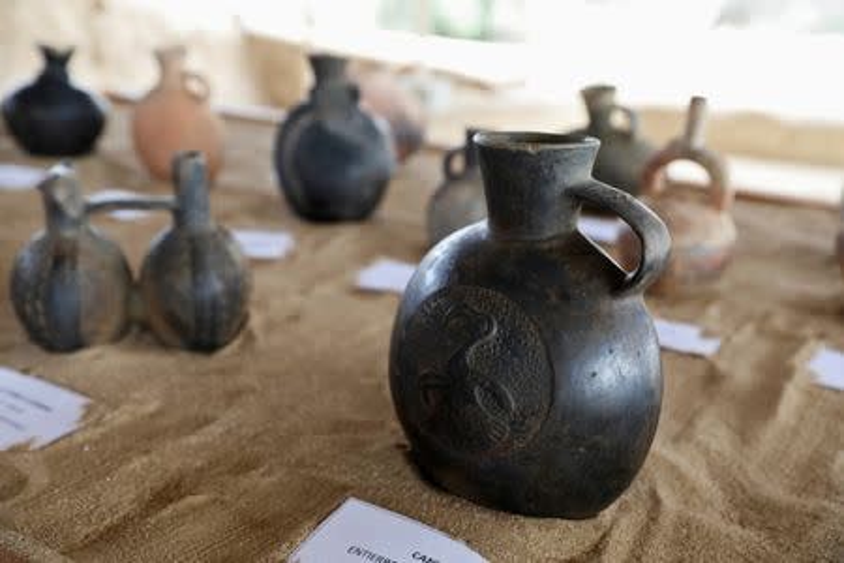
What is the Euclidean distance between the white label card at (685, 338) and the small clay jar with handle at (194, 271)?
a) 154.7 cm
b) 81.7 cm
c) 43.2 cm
c)
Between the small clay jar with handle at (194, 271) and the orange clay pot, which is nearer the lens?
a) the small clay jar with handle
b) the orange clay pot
a)
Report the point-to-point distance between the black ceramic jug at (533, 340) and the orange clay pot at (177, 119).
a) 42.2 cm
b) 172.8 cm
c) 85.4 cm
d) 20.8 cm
c)
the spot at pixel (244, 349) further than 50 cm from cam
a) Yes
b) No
a)
